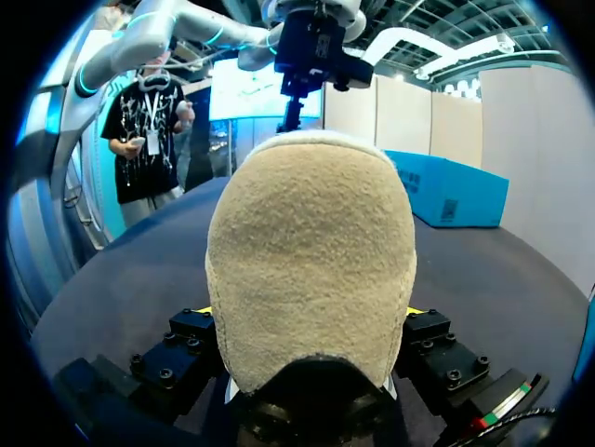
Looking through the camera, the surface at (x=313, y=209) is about 2 in away.
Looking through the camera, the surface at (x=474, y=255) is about 9 in away.
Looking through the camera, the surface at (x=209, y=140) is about 74 in away.
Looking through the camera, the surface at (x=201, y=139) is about 74 in away.
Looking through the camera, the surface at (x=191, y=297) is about 6 in away.
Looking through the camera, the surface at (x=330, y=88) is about 61 in away.
